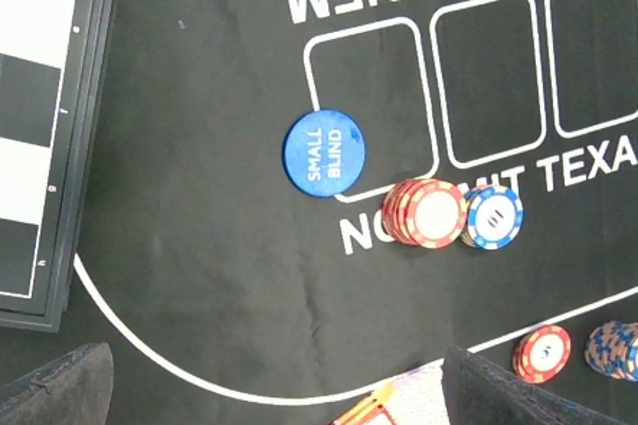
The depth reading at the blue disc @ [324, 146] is thirty-two centimetres.
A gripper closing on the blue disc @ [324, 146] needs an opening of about five centimetres.
